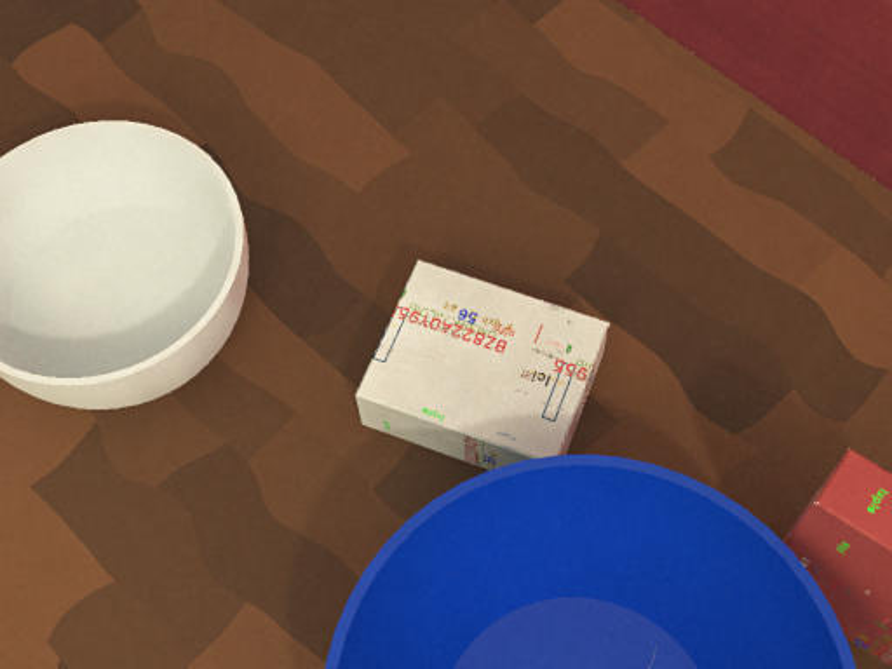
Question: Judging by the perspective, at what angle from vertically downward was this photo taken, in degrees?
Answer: 27

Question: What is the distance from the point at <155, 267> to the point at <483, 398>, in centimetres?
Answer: 14

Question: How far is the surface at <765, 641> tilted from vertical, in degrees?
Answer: 29

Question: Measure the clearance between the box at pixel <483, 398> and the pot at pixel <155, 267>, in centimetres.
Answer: 5

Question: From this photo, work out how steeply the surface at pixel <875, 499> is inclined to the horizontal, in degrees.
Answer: 0

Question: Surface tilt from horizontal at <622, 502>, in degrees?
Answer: 67

